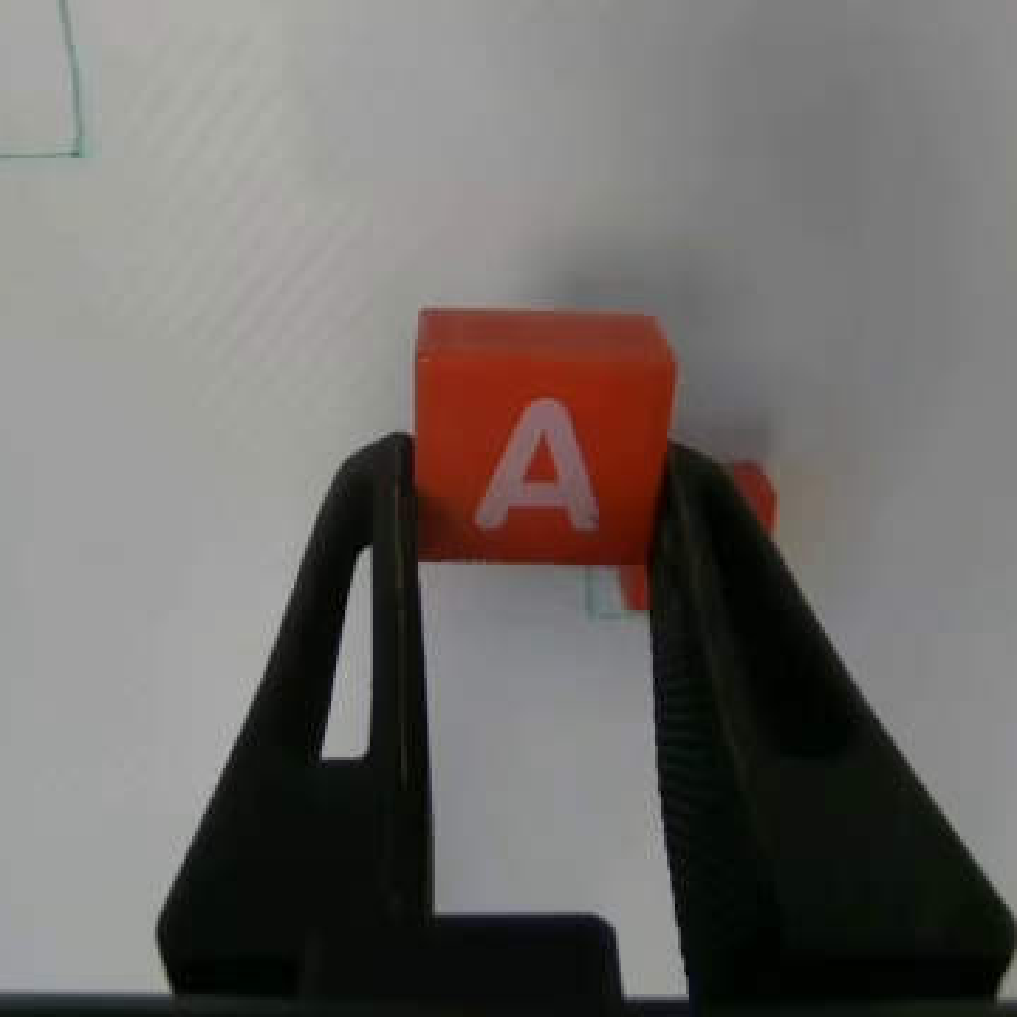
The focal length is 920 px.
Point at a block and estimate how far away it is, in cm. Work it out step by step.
Pixel: (540, 382)
Opposite edges: (417, 434), (666, 440)
Size in pixels = √((666 − 417)² + (440 − 434)²) = 249 px
Physical size ≈ 3.2 cm
Distance = focal length × physical size / size in pixels = 920 × 3.2 / 249 = 11.8 cm
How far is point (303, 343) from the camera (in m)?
0.188
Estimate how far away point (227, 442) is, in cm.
19.9
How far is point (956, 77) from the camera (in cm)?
16.3
